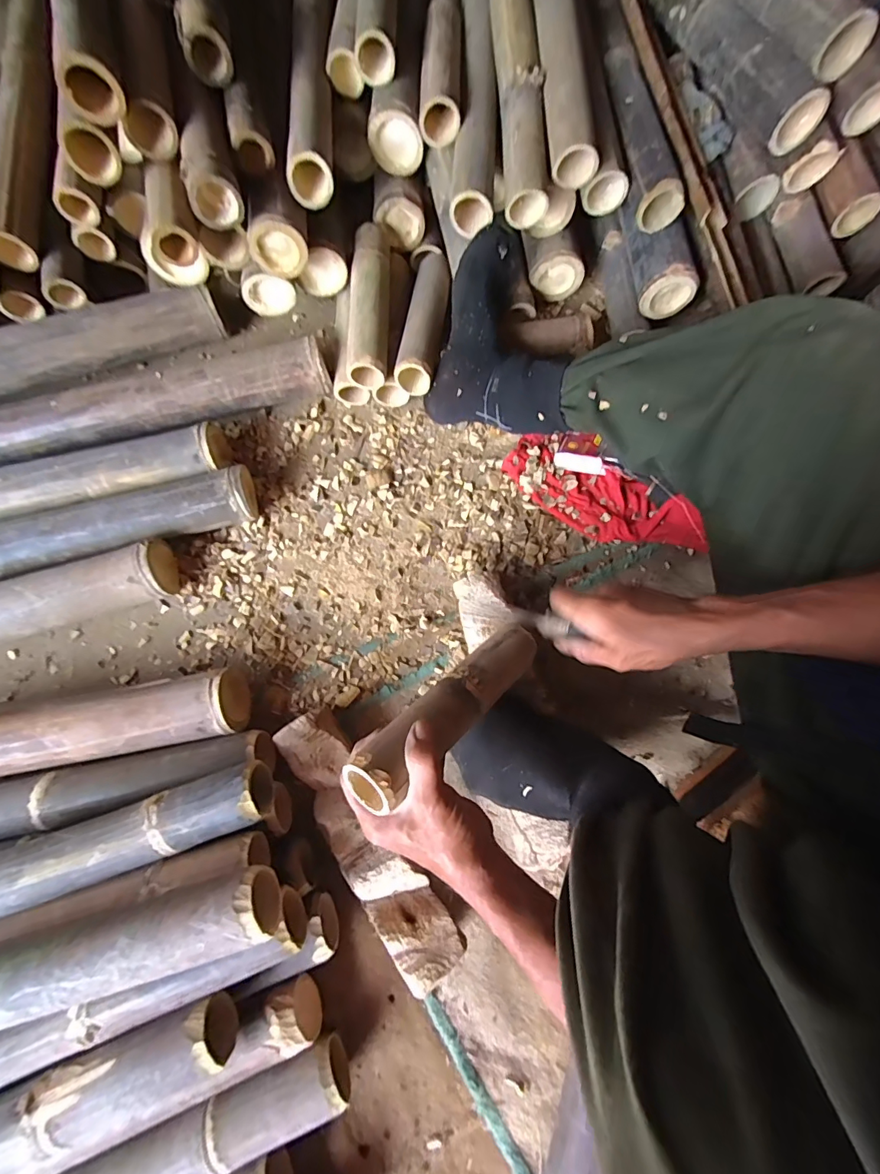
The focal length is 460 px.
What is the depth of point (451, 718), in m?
0.42
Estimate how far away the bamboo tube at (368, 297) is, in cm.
64.8
